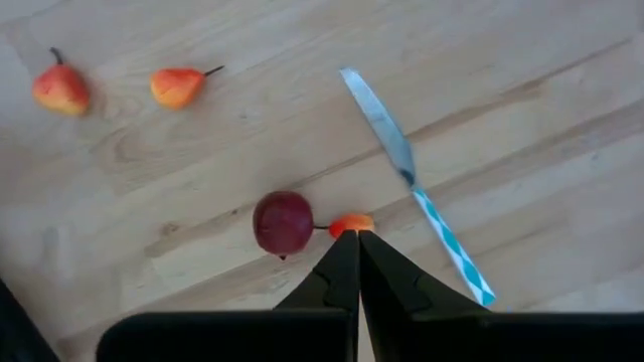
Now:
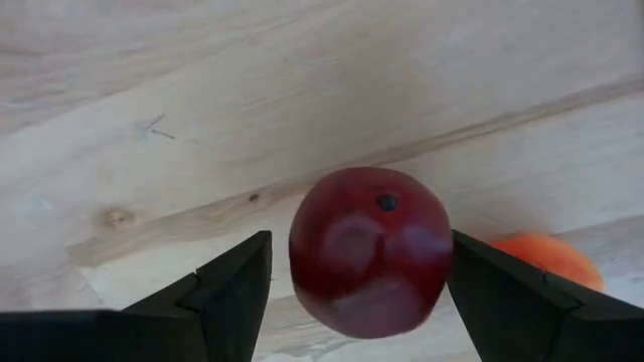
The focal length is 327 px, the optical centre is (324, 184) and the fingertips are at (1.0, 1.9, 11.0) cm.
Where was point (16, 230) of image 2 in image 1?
[120, 241]
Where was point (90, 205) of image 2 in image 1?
[157, 224]
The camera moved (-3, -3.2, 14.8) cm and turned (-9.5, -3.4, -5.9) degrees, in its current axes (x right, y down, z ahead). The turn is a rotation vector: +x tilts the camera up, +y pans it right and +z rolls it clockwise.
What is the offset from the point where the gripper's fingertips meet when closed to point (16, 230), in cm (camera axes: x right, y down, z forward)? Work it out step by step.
Same point in image 1: (120, 241)
Lens distortion: small
Without the rotation = (120, 241) rotated by (9.5, 3.4, 5.9) degrees = (146, 166)
Disparity in x = 146 − 16 = 130 px
Pixels from centre = 146 − 324 = -178 px
Depth = (focal length × move right − pixels from centre × move ahead) / disparity = (327 × (-3) − (-178) × 14.8) / 130 = (-981 − (-2634.4)) / 130 = 1653.4 / 130 = 12.7 cm
Right of the camera = (x − centre x) × depth / focal length = (16 − 324) × 12.7 / 327 = -12.0 cm
Down from the camera = (y − centre y) × depth / focal length = (230 − 184) × 12.7 / 327 = 1.8 cm
Offset = (right, down, depth) − fingertips = (-12.0, 1.8, 12.7) − (1.0, 1.9, 11.0) = (-13.0, -0.1, 1.7) cm
Between the fingers? no
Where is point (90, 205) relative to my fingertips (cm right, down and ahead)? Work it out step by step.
Same point in image 1: (157, 224)
Lens distortion: small
Without the rotation = (157, 224) rotated by (9.5, 3.4, 5.9) degrees = (181, 153)
Disparity in x = 181 − 90 = 91 px
Pixels from centre = 181 − 324 = -143 px
Depth = (focal length × move right − pixels from centre × move ahead) / disparity = (327 × (-3) − (-143) × 14.8) / 91 = (-981 − (-2116.4)) / 91 = 1135.4 / 91 = 12.5 cm
Right of the camera ≈ -9.1 cm
Down from the camera ≈ 0.8 cm
Offset = (right, down, depth) − fingertips = (-9.1, 0.8, 12.5) − (1.0, 1.9, 11.0) = (-10.1, -1.1, 1.5) cm
Between the fingers? no
